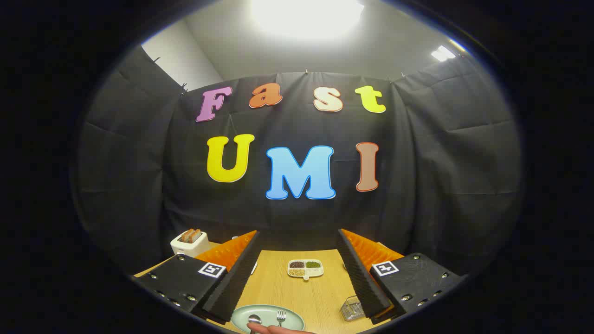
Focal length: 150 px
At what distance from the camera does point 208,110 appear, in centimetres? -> Point 208,110 has a depth from the camera of 75.5 centimetres.
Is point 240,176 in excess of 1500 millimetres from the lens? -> No
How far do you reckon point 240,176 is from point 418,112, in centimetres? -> Measured in 3D, the distance from point 240,176 to point 418,112 is 110.3 centimetres.
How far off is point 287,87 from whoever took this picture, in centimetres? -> From the viewpoint of this photo, point 287,87 is 74.7 centimetres away.
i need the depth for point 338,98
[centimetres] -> Along the camera's viewing axis, point 338,98 is 74.1 centimetres out.
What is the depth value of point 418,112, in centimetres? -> Relative to the camera, point 418,112 sits at a depth of 62.6 centimetres.
